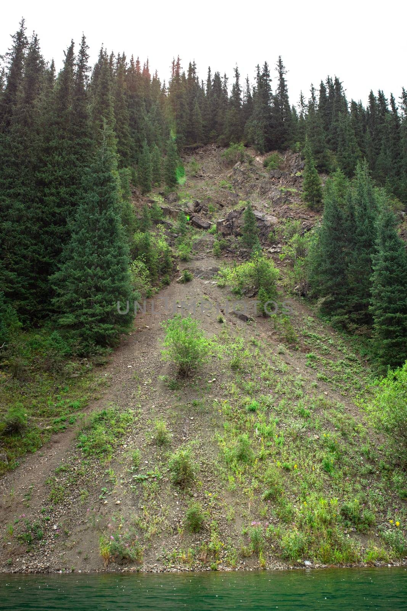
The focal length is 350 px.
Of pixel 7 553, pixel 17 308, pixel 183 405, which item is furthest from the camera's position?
pixel 17 308

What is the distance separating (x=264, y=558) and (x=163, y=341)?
15429mm

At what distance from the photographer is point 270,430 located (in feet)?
57.1

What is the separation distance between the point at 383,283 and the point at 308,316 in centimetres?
784

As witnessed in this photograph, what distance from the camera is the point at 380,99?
6844cm

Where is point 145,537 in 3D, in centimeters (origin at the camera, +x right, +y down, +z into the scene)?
(-204, 808, 1227)

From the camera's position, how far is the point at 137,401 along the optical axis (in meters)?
19.1

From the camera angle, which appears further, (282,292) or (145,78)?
(145,78)

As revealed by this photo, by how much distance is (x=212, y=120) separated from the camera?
7169cm

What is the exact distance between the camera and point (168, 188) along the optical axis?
51.2m

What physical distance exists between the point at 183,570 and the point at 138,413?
7.92 metres

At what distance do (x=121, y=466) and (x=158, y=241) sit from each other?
89.1 ft

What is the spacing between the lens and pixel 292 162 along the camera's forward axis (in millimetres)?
54281

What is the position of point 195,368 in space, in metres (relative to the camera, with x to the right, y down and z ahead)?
(-0.47, 3.90, 21.70)

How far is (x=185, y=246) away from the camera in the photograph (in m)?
41.8

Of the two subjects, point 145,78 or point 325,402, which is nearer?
point 325,402

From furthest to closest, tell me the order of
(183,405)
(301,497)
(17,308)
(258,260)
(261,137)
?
1. (261,137)
2. (258,260)
3. (17,308)
4. (183,405)
5. (301,497)

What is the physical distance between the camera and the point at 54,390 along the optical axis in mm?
19047

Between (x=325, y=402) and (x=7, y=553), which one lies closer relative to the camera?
(x=7, y=553)

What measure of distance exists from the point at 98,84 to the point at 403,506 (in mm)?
47327

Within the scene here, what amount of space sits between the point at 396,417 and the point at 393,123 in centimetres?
6023

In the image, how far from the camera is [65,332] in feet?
74.9

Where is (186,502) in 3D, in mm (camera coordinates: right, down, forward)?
(-647, 7575, 13523)
